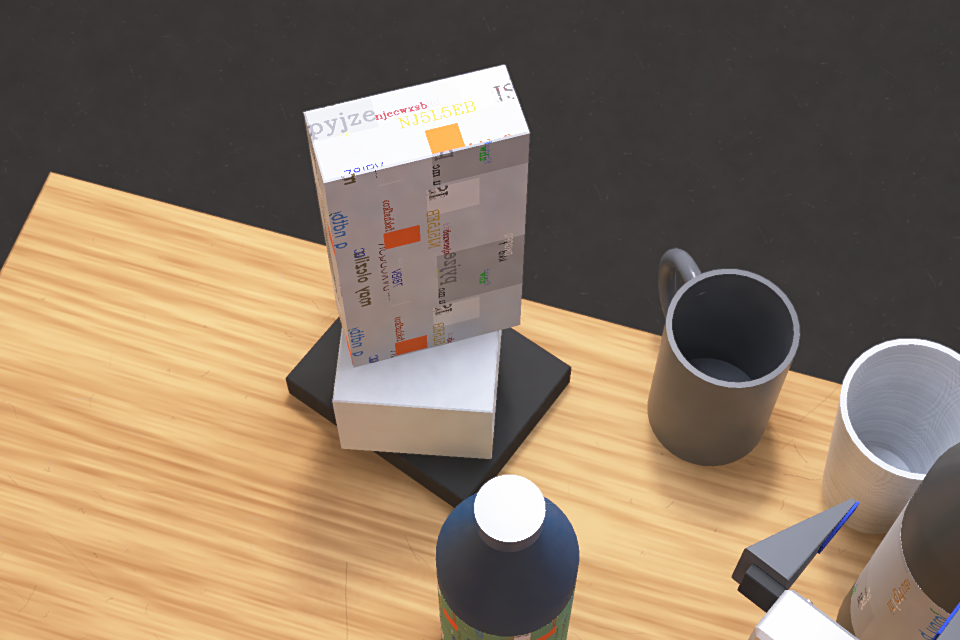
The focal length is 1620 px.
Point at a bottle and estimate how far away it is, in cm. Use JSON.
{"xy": [506, 565], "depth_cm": 69.9}
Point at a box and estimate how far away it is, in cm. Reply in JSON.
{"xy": [423, 212], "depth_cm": 71.7}
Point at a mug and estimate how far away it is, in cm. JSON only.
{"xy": [724, 346], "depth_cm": 91.0}
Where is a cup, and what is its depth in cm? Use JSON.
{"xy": [894, 425], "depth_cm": 87.9}
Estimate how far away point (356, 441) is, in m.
0.870
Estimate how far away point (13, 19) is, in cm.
221.0
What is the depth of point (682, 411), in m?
0.853
